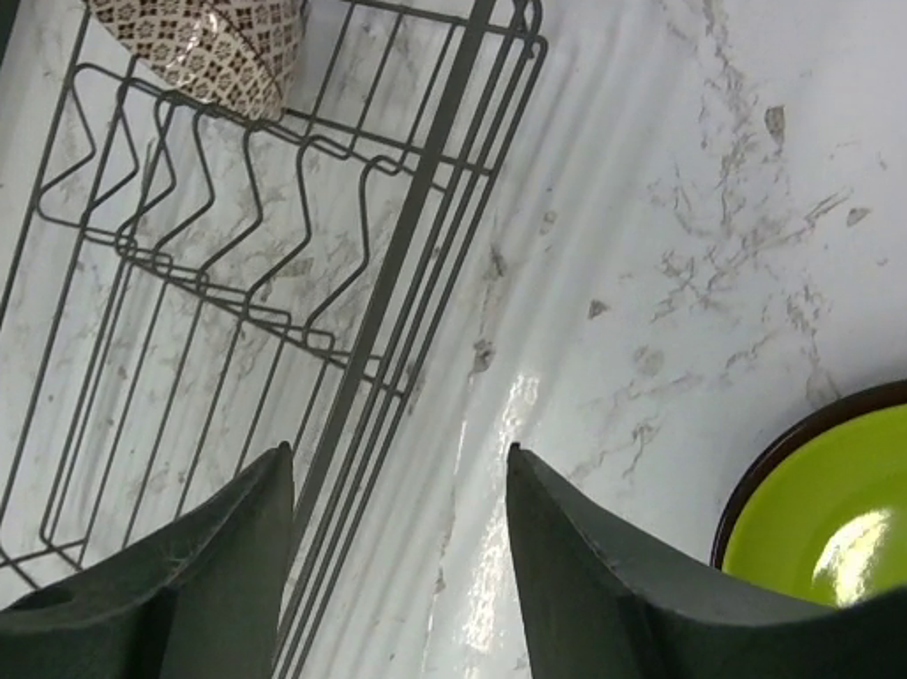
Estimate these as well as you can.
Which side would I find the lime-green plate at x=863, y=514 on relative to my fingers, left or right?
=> right
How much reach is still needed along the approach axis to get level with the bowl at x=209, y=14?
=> 22.8 cm
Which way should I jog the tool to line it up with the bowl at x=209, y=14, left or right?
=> left
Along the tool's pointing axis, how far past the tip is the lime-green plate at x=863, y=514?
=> 3.7 cm
